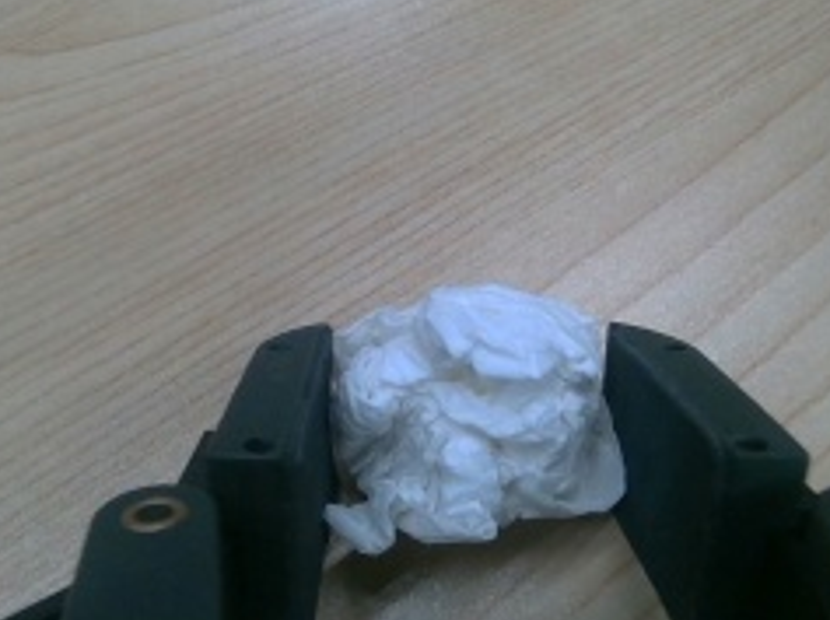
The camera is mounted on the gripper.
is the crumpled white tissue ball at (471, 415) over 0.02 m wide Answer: Yes.
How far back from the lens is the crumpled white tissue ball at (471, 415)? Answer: 0.08 m.
